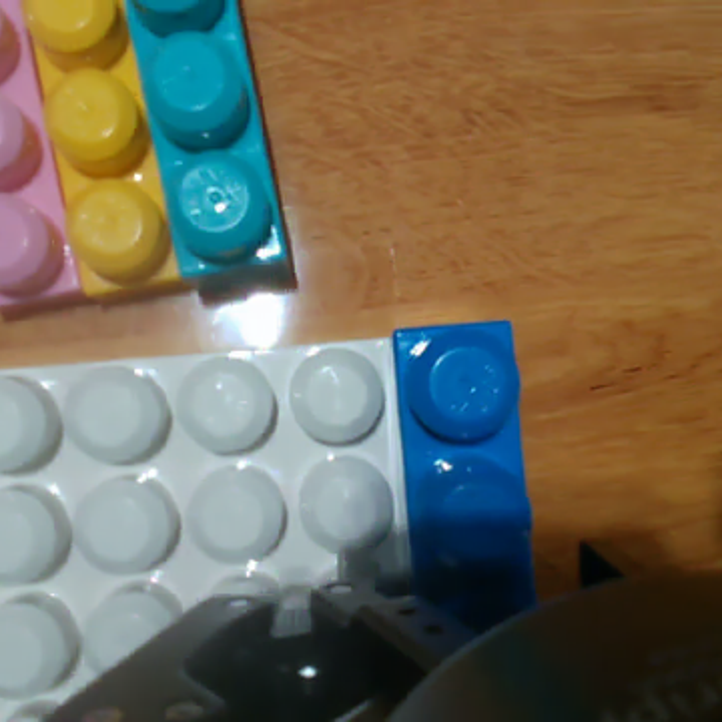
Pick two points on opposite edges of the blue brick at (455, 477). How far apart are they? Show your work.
Physical size ≈ 3.0 cm
Edge pixels: (407, 482), (525, 472)
Size in the image = √((525 − 407)² + (482 − 472)²) = 118 px
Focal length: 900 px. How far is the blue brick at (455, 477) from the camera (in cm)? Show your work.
Distance = focal length × physical size / size in the image = 900 × 3.0 / 118 = 22.9 cm
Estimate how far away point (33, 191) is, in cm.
27.3
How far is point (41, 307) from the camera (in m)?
0.292
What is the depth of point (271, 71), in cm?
29.6
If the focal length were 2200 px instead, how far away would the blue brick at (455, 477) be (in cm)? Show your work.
Distance = focal length × physical size / size in the image = 2200 × 3.0 / 118 = 55.9 cm
